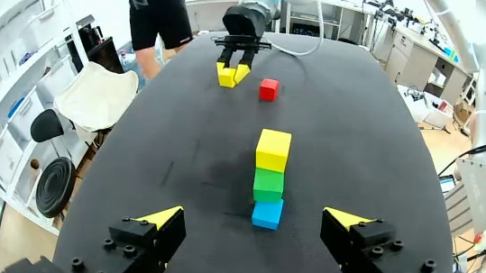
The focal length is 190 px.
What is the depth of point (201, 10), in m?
2.65
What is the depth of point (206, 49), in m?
0.55
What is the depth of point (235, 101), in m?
0.37
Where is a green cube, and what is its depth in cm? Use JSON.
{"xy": [268, 182], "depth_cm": 19.0}
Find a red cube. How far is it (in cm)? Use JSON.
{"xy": [270, 86], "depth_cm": 35.0}
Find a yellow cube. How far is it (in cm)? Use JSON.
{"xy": [272, 150], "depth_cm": 18.0}
